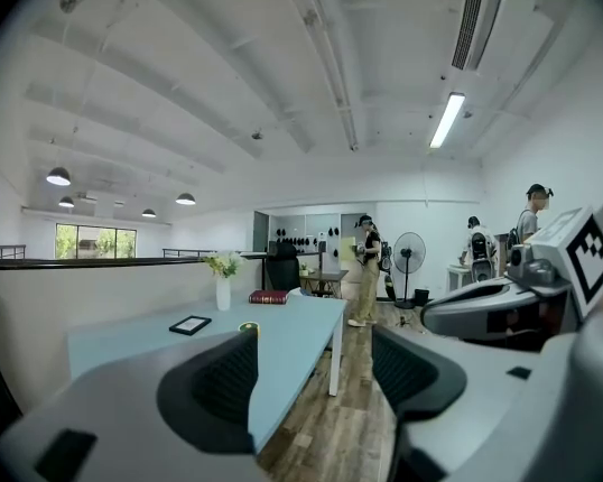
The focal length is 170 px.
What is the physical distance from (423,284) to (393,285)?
609 mm

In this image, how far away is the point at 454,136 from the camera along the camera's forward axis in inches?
88.40

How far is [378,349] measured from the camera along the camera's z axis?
77mm

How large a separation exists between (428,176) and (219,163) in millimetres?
5489

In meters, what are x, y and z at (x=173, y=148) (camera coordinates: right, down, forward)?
(-3.244, -2.320, 3.436)

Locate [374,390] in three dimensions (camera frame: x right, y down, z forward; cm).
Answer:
(53.6, 113.7, 94.5)

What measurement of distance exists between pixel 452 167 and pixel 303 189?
11.337 ft

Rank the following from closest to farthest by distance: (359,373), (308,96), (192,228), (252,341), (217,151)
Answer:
(252,341)
(359,373)
(308,96)
(217,151)
(192,228)

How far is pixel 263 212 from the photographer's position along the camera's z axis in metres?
5.331

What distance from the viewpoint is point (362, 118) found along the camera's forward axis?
2.602 metres

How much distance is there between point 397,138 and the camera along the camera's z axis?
293.3 centimetres

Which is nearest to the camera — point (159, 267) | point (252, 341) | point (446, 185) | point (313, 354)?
point (252, 341)

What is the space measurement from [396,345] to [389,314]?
3093 millimetres

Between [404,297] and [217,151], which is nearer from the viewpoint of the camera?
[404,297]

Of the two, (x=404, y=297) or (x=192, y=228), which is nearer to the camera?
(x=404, y=297)

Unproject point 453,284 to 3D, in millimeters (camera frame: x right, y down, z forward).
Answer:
(2838, 804, 2415)

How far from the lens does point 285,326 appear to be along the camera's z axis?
26.54 inches

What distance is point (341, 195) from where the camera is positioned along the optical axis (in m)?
3.595

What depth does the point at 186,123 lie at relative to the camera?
2867 millimetres

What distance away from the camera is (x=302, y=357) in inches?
17.98

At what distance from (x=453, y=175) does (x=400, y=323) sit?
325.0 centimetres

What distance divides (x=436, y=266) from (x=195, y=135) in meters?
6.000
